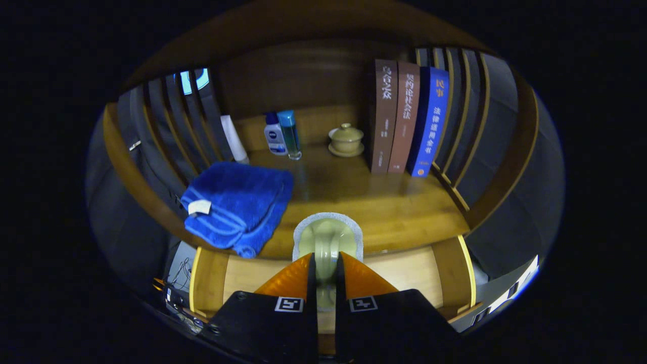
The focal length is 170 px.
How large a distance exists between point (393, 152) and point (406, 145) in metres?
0.031

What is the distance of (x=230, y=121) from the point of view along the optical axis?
301 millimetres

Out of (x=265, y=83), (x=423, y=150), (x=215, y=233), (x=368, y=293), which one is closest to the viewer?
(x=368, y=293)

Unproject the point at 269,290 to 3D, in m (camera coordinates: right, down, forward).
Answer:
(-0.033, 0.065, 0.071)

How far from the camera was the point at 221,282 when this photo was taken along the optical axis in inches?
10.13

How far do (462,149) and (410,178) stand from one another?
136 millimetres

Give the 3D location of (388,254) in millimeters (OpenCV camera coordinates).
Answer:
(133, 164, 314)

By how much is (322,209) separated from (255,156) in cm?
28.8

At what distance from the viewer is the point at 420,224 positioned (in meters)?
0.235

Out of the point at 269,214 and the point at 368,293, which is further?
the point at 269,214

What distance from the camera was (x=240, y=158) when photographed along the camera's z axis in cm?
38.8

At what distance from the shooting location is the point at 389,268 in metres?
0.291

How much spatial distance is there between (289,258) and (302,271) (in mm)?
138

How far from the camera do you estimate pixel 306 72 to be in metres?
0.293

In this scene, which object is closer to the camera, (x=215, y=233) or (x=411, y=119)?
(x=215, y=233)

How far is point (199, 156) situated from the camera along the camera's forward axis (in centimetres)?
27.7

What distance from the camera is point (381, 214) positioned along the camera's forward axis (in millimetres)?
261
